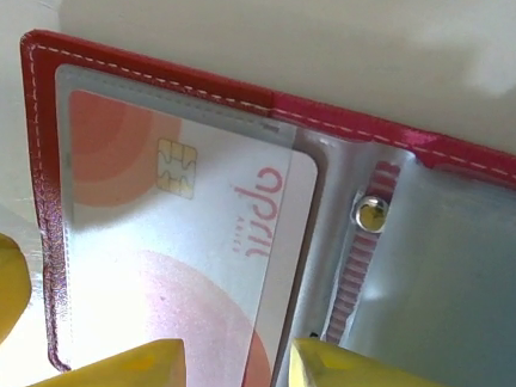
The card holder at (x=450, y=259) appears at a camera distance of 7.4 centimetres.
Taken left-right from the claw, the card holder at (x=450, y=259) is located 3.3 centimetres to the right.
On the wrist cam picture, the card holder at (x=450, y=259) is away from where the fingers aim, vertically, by 3.0 centimetres up.
